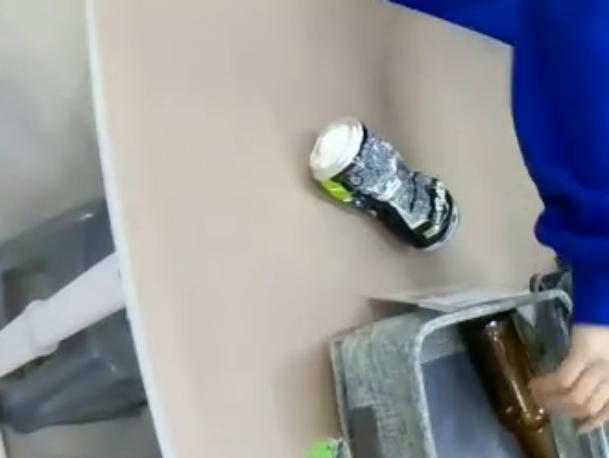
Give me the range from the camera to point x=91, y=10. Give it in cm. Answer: 43.7 centimeters
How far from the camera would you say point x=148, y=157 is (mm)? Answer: 437 millimeters
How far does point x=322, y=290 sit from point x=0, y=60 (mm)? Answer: 1076 millimeters
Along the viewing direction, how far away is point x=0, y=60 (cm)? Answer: 126.6 centimeters
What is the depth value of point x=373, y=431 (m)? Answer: 0.451 meters
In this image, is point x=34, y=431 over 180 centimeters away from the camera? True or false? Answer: false
